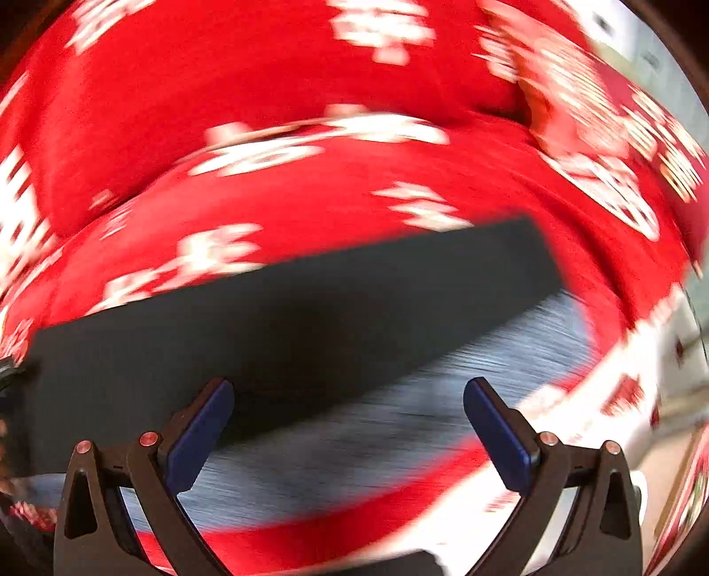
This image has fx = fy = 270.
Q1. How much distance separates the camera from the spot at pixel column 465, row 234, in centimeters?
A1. 18.8cm

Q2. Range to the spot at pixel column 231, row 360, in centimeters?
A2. 15.0cm

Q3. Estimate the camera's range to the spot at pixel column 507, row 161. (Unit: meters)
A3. 0.324m

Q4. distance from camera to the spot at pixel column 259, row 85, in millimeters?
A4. 283mm

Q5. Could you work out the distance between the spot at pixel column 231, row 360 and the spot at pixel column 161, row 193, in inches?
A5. 12.9in

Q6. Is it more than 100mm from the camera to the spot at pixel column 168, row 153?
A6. yes

